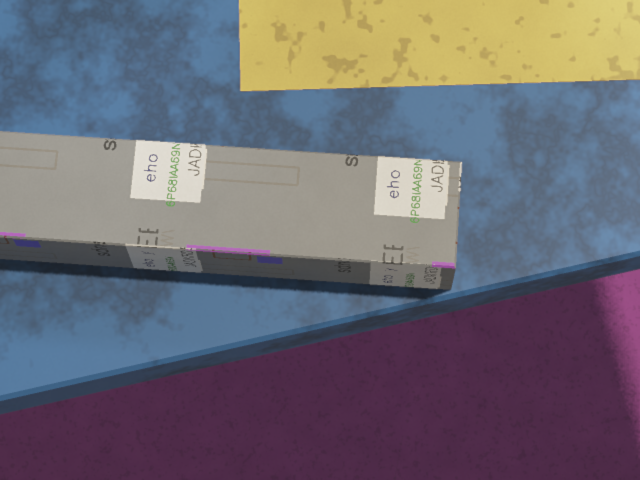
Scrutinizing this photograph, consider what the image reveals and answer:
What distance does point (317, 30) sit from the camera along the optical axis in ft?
2.926

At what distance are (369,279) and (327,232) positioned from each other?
3.6cm

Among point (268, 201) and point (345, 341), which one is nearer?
point (268, 201)

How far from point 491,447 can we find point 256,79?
726 millimetres

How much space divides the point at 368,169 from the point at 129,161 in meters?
0.102

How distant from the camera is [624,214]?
86.7cm

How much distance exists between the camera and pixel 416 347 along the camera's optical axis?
1574 mm

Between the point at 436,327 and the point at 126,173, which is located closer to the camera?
the point at 126,173

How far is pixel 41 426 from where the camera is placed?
1.559 meters

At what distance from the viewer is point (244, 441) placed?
5.100ft

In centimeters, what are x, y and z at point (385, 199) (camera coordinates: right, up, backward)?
(2.8, 1.7, -83.1)

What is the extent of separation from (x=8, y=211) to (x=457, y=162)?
0.632 ft

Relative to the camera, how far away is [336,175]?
0.834 m

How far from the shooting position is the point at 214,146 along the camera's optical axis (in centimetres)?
83.8

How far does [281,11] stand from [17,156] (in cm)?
14.3

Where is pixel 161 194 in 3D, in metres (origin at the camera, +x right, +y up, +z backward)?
(-0.068, 0.019, -0.832)

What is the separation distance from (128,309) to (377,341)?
733 millimetres

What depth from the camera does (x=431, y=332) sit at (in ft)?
5.176

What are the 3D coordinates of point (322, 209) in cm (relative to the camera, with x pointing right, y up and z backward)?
(0.1, 1.3, -83.0)

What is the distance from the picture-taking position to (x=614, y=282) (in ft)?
5.209

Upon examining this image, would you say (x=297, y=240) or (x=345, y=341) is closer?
(x=297, y=240)
